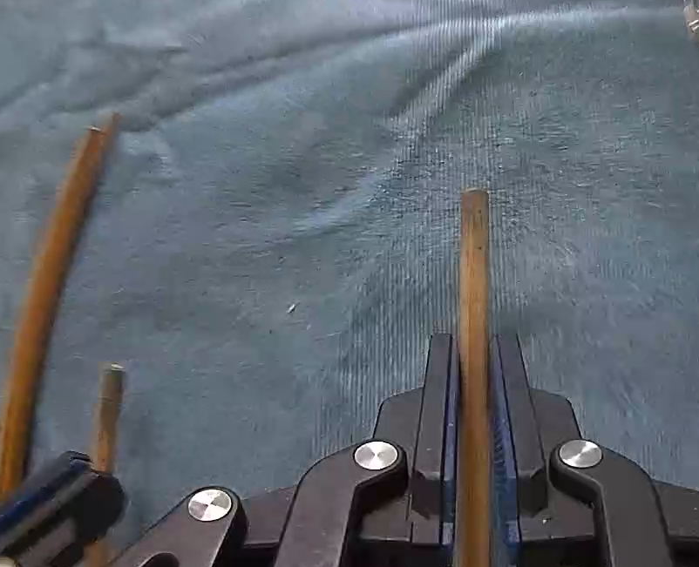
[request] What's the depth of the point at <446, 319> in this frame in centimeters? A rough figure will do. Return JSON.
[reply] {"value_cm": 15}
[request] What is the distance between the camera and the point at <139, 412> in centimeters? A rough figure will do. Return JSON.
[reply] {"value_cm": 17}
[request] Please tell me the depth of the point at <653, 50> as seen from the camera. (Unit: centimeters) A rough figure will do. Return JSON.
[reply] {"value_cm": 14}
